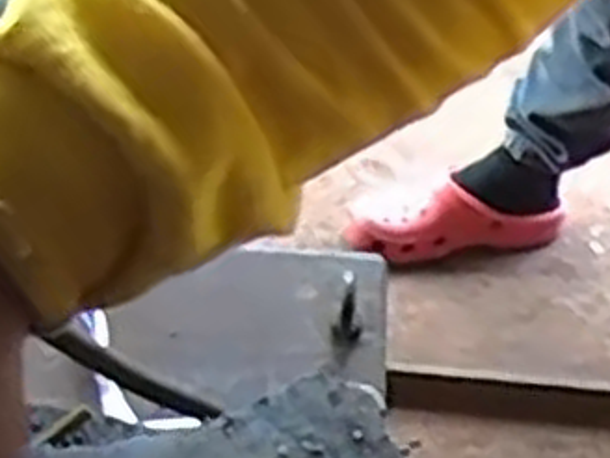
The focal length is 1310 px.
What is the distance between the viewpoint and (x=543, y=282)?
1569mm

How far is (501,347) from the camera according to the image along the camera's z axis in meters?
1.488

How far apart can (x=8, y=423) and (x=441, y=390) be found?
3.879 ft

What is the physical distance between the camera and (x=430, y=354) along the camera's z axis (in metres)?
1.468

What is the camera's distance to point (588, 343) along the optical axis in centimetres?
149.6

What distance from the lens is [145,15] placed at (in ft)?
0.932

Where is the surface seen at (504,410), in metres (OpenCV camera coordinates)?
(0.211, 0.193, 1.421)

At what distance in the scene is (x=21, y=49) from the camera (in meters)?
0.272

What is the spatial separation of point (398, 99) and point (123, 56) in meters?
0.089

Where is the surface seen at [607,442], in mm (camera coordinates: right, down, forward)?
(309, 219, 1387)

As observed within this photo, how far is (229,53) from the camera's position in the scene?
294mm

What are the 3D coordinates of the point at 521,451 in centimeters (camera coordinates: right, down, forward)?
(22.3, 23.0, 138.8)

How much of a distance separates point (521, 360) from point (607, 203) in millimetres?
289

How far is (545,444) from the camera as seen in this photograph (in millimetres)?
1391

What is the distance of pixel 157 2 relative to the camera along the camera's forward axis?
0.287 m

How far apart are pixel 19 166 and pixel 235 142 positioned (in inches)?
1.96
